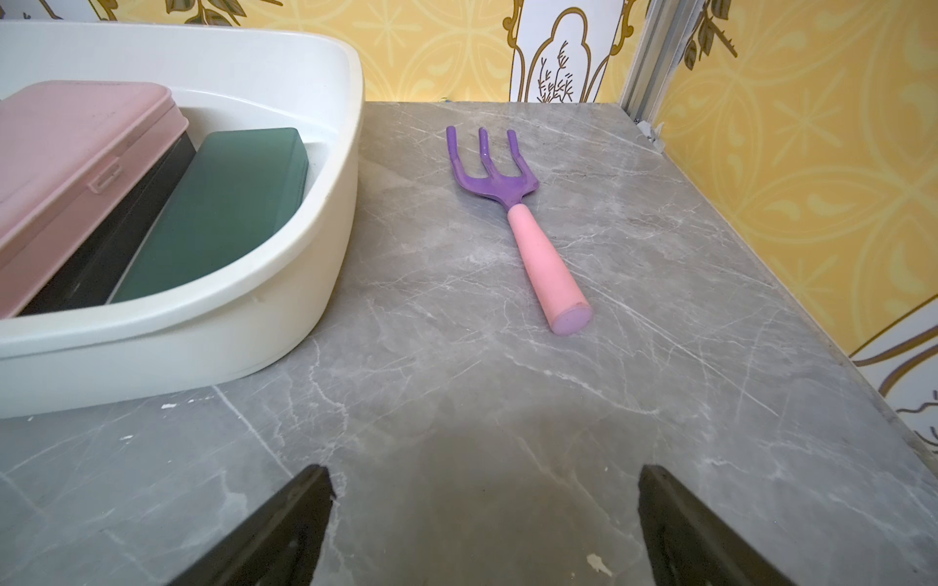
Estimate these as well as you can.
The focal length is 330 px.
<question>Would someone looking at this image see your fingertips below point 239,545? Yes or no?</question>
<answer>No.</answer>
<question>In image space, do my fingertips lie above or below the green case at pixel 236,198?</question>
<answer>Below.</answer>
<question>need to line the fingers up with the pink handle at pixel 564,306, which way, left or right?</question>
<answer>right</answer>
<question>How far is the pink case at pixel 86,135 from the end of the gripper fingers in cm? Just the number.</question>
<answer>29.0</answer>
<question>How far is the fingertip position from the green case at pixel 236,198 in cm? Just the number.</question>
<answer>22.8</answer>
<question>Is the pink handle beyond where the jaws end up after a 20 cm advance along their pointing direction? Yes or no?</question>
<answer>No.</answer>
